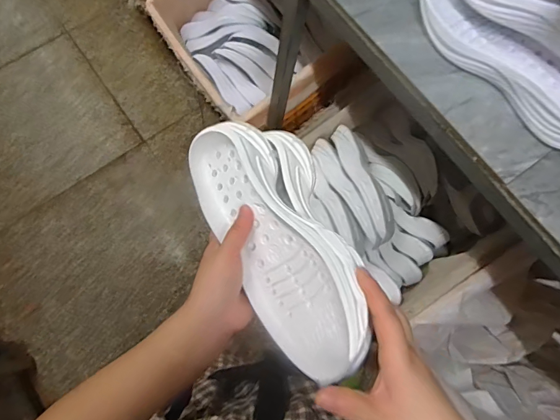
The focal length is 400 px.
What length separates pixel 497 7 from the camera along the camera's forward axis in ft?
1.62

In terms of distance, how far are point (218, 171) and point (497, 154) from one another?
13.34 inches

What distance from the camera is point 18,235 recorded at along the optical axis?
1.37 meters

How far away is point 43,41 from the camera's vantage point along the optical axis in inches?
63.95

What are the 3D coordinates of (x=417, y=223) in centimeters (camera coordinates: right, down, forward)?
(33.6, 3.4, 101.1)

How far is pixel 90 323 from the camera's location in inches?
51.68

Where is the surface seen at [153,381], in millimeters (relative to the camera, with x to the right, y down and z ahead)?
(-111, 151, 340)

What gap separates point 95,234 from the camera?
4.603 ft

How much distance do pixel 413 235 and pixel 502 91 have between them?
53.4 cm

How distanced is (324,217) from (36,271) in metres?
1.09

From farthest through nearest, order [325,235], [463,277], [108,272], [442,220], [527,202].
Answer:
1. [108,272]
2. [442,220]
3. [463,277]
4. [527,202]
5. [325,235]

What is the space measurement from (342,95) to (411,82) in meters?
0.56

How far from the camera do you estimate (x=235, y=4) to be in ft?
3.75

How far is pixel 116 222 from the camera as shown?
1420mm

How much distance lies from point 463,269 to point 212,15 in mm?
950

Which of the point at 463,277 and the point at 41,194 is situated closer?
the point at 463,277

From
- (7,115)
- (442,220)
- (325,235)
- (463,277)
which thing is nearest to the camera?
(325,235)

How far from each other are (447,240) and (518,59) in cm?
58.9

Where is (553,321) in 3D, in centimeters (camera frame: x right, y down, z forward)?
(67.9, 27.8, 105.7)

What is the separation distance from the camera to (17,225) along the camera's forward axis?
1384 millimetres

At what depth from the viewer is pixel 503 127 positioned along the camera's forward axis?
0.52 meters

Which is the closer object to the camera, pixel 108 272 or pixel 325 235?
pixel 325 235

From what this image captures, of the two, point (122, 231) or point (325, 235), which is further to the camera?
point (122, 231)
